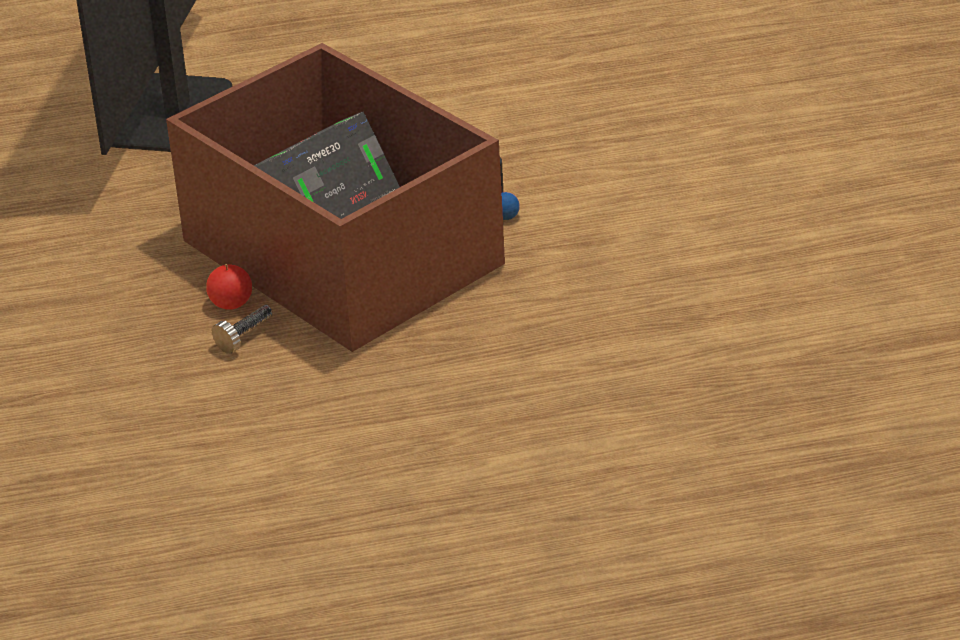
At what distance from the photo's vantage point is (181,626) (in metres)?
3.18

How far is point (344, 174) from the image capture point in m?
3.77

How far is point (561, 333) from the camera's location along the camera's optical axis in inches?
142.89

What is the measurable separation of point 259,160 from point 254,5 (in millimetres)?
629

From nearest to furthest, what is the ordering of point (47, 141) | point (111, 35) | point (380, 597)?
point (380, 597), point (111, 35), point (47, 141)

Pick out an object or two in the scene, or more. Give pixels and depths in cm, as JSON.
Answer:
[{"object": "ball", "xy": [509, 205], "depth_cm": 383.6}]

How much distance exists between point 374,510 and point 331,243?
0.41m

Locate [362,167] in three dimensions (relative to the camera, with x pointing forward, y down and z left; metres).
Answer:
(3.791, -0.229, 0.177)

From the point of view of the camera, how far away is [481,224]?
3695 mm

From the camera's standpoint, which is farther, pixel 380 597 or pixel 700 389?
pixel 700 389

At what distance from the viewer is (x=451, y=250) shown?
367.3 centimetres

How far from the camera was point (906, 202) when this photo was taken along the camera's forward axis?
3.85 meters

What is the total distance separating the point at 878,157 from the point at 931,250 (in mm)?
259

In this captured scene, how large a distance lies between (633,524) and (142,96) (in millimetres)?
1332

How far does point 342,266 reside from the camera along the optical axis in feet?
11.58

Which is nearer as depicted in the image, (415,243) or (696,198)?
(415,243)

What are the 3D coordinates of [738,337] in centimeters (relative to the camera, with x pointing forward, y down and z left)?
(360.3, 2.5, -36.9)

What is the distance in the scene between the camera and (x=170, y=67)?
4.06 meters
